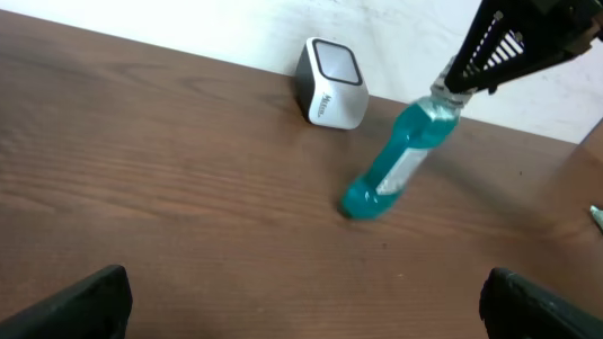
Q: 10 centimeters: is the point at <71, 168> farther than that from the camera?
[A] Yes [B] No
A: A
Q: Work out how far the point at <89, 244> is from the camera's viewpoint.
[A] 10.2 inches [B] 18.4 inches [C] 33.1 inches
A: A
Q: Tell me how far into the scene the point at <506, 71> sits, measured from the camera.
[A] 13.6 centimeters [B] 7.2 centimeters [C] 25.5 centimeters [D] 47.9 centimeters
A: C
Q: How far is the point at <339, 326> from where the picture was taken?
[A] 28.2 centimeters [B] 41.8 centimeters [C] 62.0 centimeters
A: A
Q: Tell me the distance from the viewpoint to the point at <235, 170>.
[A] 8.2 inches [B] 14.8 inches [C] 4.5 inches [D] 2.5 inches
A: B
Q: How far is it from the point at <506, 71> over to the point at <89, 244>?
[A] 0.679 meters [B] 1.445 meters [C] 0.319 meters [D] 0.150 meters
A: C
